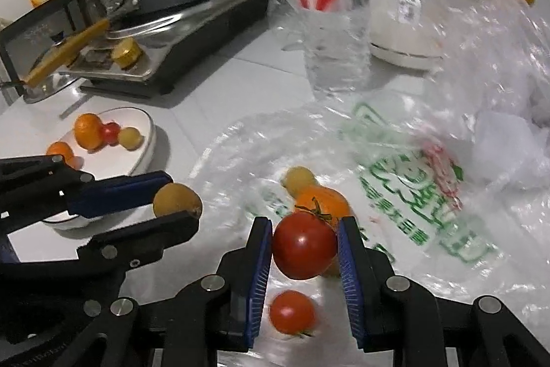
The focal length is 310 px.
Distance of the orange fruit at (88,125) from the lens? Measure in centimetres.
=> 29.6 cm.
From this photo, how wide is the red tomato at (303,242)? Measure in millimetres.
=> 26 mm.
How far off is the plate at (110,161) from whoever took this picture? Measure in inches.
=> 11.7 in.
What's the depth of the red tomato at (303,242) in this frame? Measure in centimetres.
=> 11.1 cm.
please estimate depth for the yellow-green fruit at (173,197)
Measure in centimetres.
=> 14.3 cm.
